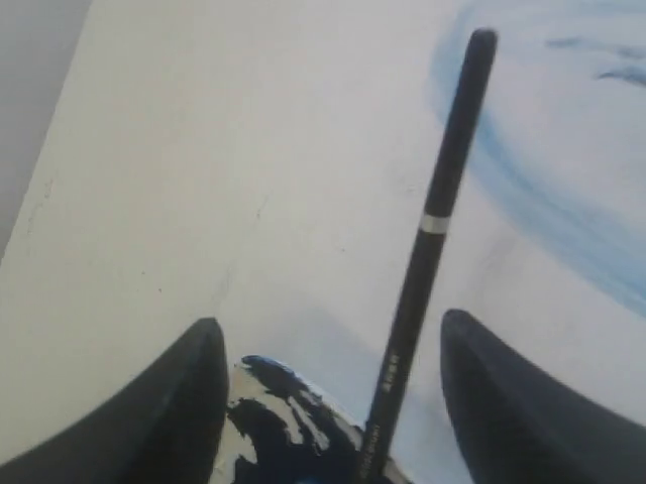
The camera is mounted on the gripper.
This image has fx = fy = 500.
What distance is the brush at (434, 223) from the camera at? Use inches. The brush at (434, 223) is at a depth of 7.8 inches.
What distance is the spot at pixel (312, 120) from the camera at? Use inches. The spot at pixel (312, 120) is at a depth of 9.4 inches.
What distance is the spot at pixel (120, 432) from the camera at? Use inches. The spot at pixel (120, 432) is at a depth of 3.0 inches.
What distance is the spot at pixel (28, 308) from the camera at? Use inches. The spot at pixel (28, 308) is at a depth of 17.5 inches.
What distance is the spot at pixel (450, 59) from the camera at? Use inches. The spot at pixel (450, 59) is at a depth of 7.6 inches.
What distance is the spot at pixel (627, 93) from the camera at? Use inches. The spot at pixel (627, 93) is at a depth of 6.2 inches.
